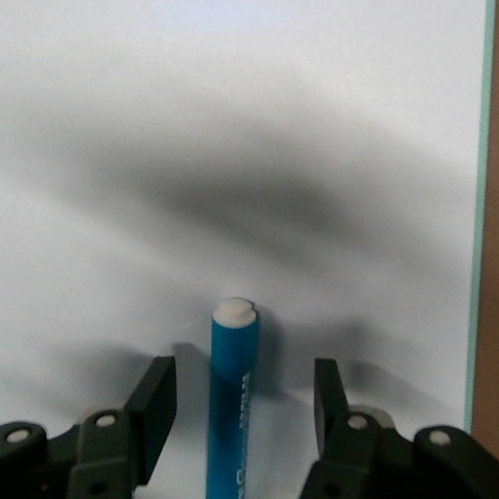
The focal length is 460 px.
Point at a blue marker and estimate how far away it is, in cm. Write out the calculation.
Pixel: (234, 317)
Edges: (210, 398), (249, 399)
Size in pixels = sqrt((249 - 210)^2 + (399 - 398)^2) = 39 px
Real size: about 1.4 cm
Depth = focal length * real size / size in pixels = 460 * 1.4 / 39 = 16.5 cm
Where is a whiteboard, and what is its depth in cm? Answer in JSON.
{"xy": [155, 128], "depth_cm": 15.6}
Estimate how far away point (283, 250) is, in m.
0.164
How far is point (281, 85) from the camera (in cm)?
15.2
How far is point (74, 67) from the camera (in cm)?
15.2
